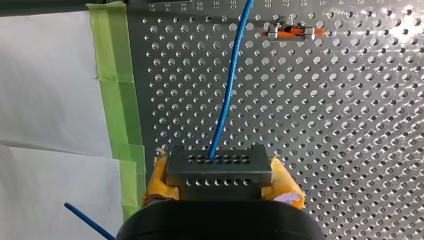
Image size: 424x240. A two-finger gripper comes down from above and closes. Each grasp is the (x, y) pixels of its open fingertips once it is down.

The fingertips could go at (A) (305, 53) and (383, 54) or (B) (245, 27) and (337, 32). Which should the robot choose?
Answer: B

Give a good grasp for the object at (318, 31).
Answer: [[288, 52], [292, 8]]

